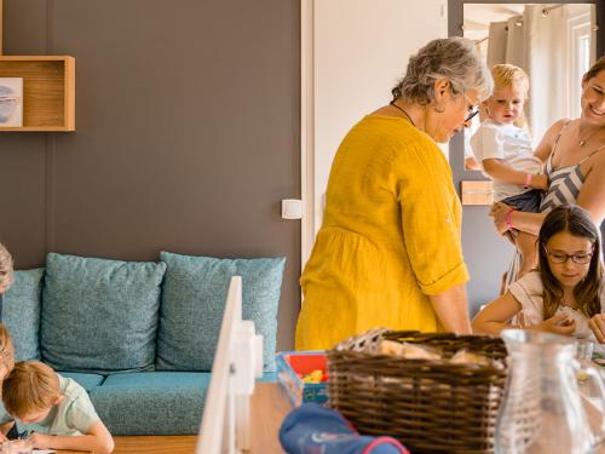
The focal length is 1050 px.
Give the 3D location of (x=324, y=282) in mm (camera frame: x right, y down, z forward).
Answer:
(52, 130, 2448)

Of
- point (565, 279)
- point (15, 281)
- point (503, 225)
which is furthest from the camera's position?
point (15, 281)

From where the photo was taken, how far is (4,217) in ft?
14.9

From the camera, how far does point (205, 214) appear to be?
15.1 feet

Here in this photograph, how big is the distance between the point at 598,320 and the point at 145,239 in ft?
7.78

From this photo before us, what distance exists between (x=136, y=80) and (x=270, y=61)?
1.94 feet

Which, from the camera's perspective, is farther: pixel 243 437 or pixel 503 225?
pixel 503 225

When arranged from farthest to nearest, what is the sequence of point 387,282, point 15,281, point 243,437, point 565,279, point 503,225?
point 15,281
point 503,225
point 565,279
point 387,282
point 243,437

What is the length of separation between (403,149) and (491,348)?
36.9 inches

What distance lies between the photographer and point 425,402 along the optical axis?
129 centimetres

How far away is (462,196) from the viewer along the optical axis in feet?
15.2

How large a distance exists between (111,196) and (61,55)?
2.12 ft

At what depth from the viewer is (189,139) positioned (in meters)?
4.57

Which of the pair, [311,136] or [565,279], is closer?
[565,279]

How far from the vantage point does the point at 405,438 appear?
1.31 meters

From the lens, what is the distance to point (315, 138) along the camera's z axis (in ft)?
14.9

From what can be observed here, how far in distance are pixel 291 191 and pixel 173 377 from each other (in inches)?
38.8

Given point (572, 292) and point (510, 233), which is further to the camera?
point (510, 233)

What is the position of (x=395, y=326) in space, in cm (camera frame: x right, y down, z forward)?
(21, 22, 238)

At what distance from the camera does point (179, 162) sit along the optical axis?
15.0ft

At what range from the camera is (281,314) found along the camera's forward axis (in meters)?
4.65

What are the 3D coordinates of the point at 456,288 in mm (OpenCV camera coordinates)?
(345, 138, 2359)

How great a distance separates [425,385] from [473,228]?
3.46 m
